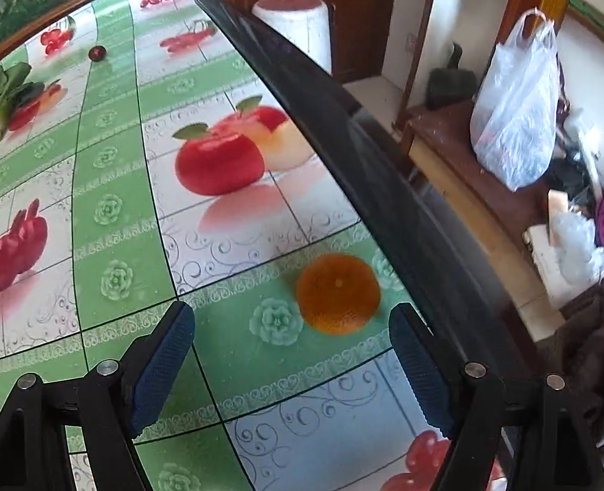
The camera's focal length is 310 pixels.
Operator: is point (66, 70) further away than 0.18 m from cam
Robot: Yep
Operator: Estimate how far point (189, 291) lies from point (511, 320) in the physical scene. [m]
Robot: About 0.158 m apart.
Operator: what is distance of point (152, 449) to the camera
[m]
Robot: Roughly 0.099 m from the viewpoint.
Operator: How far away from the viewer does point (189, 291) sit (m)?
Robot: Looks like 0.135 m.
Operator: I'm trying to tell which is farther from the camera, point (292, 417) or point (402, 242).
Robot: Point (402, 242), by depth.
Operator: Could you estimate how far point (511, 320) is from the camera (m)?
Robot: About 0.125 m.
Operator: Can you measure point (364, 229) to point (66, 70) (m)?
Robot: About 0.399 m.
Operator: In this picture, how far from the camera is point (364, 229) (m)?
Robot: Maybe 0.149 m.
